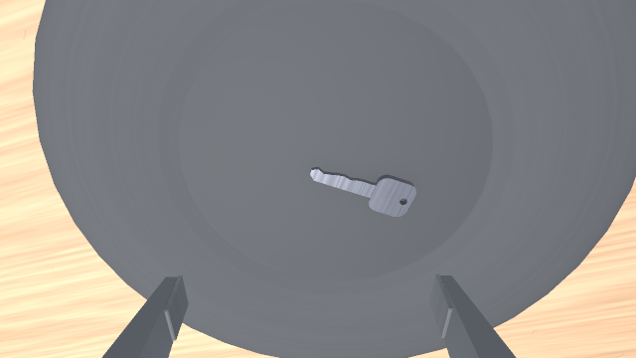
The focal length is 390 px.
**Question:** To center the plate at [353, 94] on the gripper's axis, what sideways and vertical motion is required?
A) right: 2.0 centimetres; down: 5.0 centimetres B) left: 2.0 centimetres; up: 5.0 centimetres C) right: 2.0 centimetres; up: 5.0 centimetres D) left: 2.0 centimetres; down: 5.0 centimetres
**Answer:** C)

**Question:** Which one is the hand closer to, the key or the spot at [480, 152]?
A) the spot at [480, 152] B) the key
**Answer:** B)

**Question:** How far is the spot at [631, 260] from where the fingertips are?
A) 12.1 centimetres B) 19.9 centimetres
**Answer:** B)

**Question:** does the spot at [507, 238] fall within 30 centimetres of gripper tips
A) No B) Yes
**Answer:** B)

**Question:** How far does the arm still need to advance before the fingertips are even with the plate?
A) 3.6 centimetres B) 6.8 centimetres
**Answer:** B)

